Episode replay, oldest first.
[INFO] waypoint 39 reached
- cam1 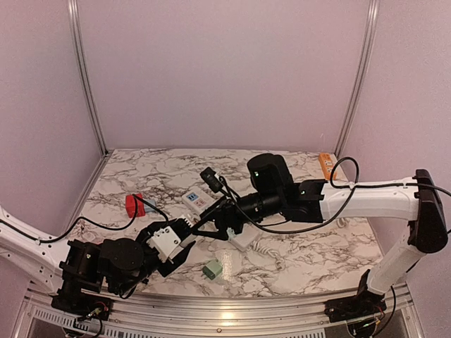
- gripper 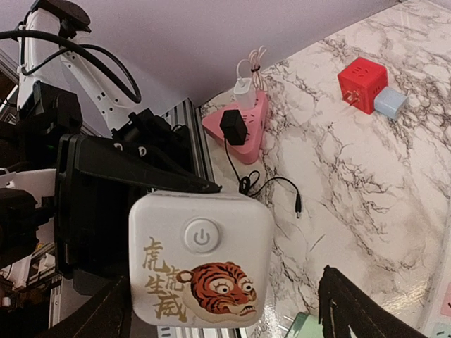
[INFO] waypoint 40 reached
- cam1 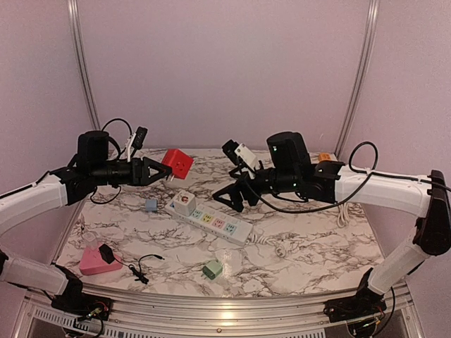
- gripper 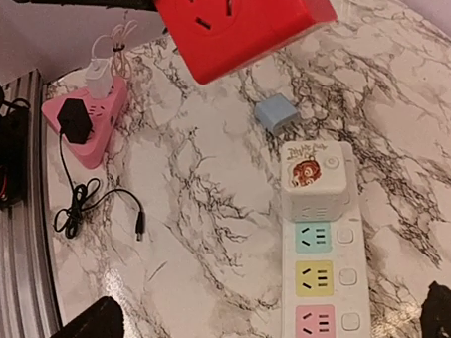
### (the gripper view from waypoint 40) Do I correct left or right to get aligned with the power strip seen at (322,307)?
To bring the tool in line with the power strip seen at (322,307), nudge it right.

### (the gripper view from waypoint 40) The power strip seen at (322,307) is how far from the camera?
The camera is separated from the power strip seen at (322,307) by 0.27m.

